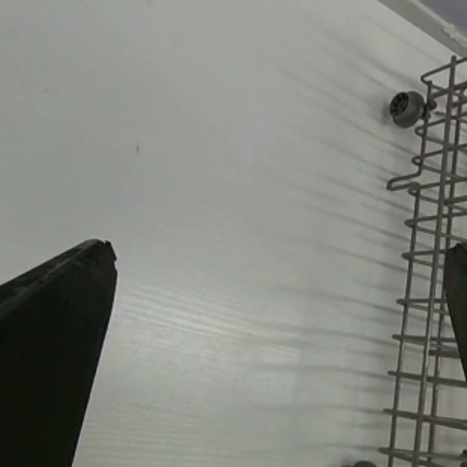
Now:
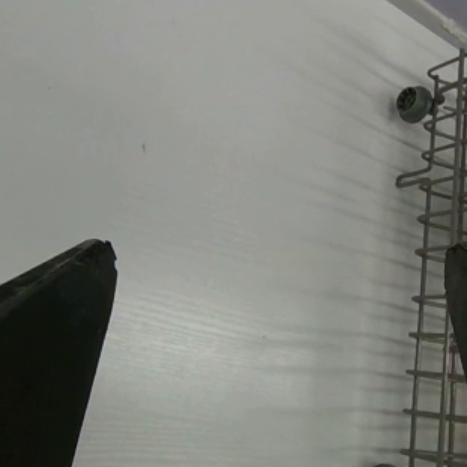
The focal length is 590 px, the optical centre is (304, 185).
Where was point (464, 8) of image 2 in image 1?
[461, 14]
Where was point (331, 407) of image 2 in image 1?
[314, 404]
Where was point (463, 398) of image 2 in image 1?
[445, 399]
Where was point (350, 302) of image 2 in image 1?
[337, 302]
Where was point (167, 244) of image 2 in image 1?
[157, 242]
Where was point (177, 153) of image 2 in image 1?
[170, 155]
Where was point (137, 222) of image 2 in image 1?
[129, 221]
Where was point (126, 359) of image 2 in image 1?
[115, 352]
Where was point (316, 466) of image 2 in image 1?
[297, 460]
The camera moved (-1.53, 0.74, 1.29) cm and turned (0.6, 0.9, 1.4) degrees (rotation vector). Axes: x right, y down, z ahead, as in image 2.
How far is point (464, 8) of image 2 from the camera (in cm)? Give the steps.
In image 1: (461, 14)
Lens distortion: small
With the camera's turn undone = (461, 14) rotated by (-0.6, -0.9, -1.4) degrees = (447, 18)
Shift in x = 447 - 464 = -17 px
Pixels from centre = 447 - 304 = 143 px
Depth = (focal length * move right - pixels from centre * move ahead) / shift = (590 * (-1.53) - 143 * 1.29) / (-17) = (-902.7 - 184.47) / (-17) = -1087.17 / (-17) = 64.0 cm
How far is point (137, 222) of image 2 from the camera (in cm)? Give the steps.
In image 1: (129, 221)
Lens distortion: small
With the camera's turn undone = (129, 221) rotated by (-0.6, -0.9, -1.4) degrees = (120, 232)
Shift in x = 120 - 137 = -17 px
Pixels from centre = 120 - 304 = -184 px
Depth = (focal length * move right - pixels from centre * move ahead) / shift = (590 * (-1.53) - (-184) * 1.29) / (-17) = (-902.7 - (-237.36)) / (-17) = -665.34 / (-17) = 39.1 cm
